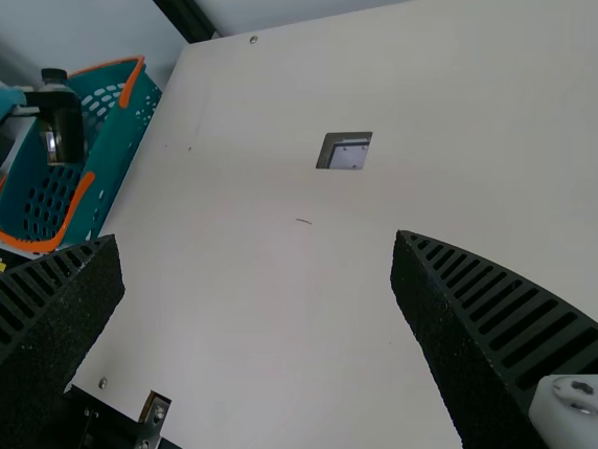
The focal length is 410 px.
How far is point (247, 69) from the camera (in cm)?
64.1
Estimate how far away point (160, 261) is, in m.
0.579
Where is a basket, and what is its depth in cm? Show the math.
Location: (47, 207)
Edges: (27, 251), (123, 58)
Apparent size = sqrt((123 - 27)^2 + (251 - 58)^2) = 216 px
Real size: about 39.6 cm
Distance from the camera = focal length * real size / apparent size = 410 * 39.6 / 216 = 75.2 cm
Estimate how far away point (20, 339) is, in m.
0.075
